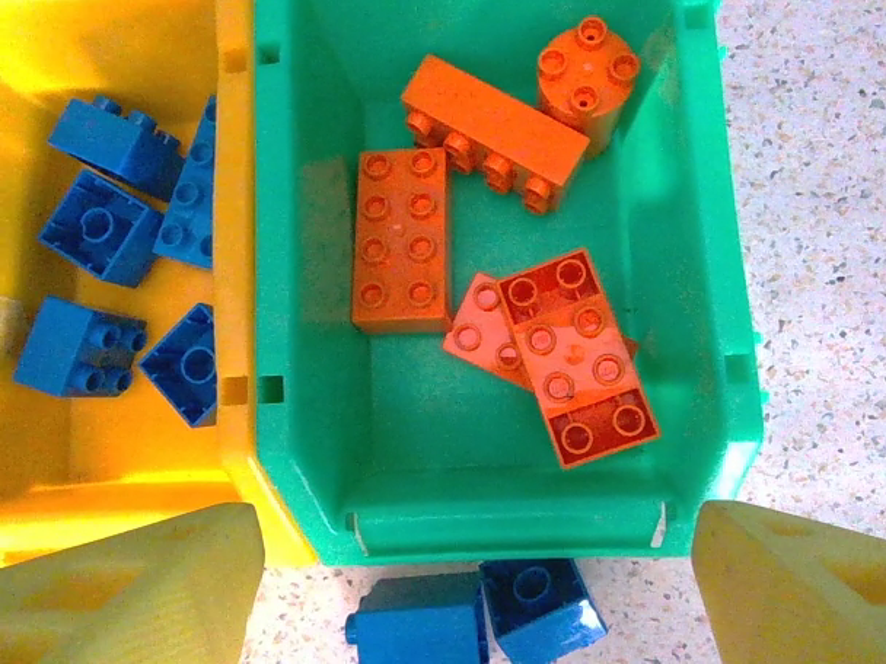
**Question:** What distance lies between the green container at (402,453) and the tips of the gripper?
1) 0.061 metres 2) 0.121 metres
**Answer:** 2) 0.121 metres

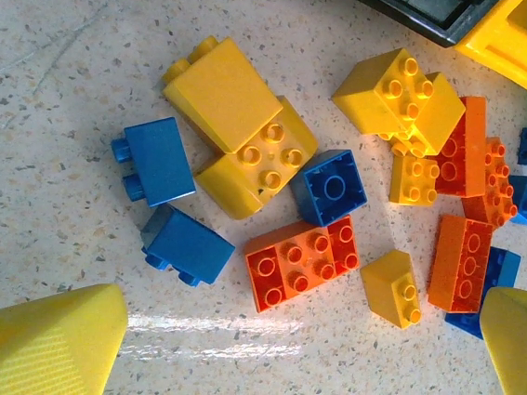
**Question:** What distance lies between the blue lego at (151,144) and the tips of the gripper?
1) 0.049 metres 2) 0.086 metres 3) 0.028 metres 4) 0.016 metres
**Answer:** 2) 0.086 metres

